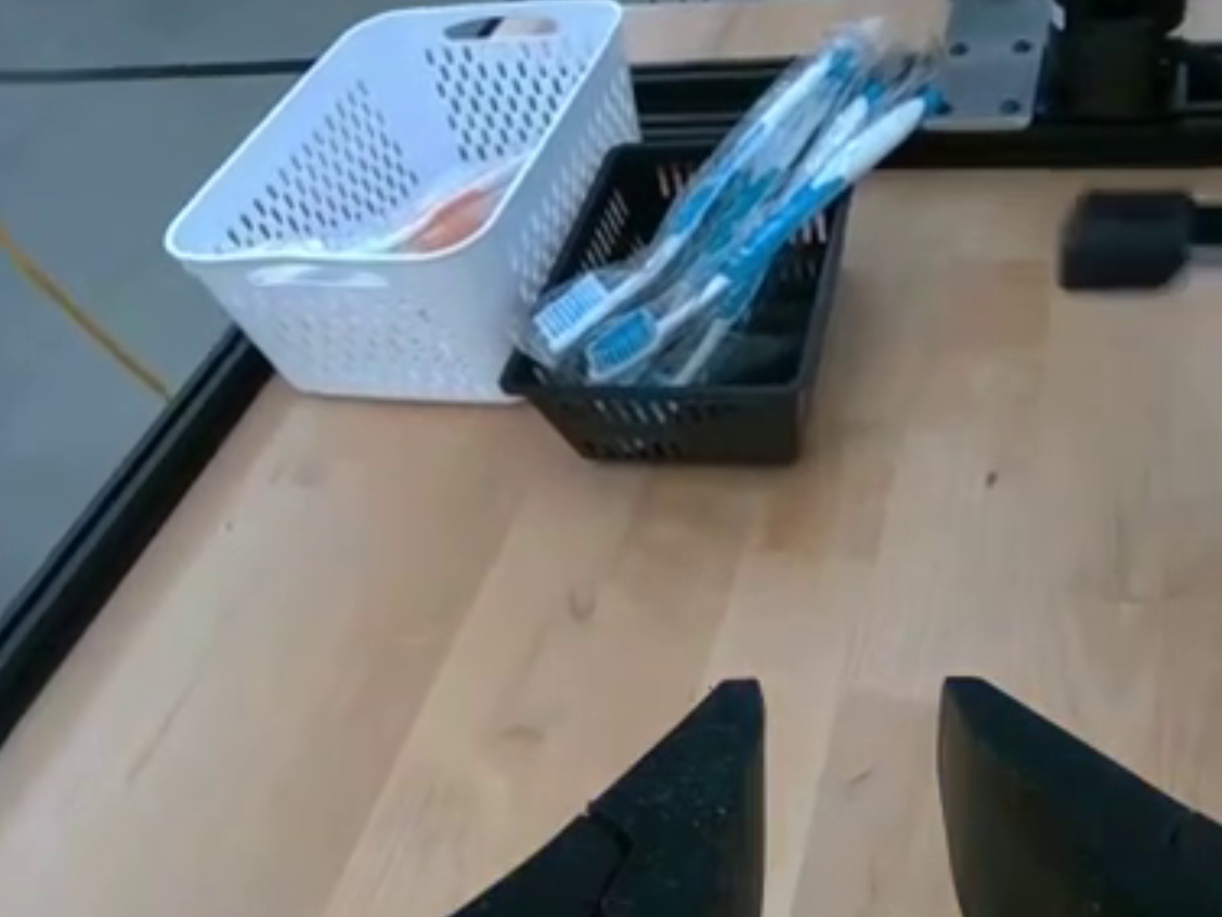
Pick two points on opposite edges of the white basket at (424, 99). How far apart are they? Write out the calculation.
Real span ~ 22.3 cm
Opposite edges: (281, 373), (614, 4)
Span in pixels = sqrt((614 - 281)**2 + (373 - 4)**2) = 497 px
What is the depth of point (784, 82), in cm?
41.8
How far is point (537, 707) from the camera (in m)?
0.35
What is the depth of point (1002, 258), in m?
0.45
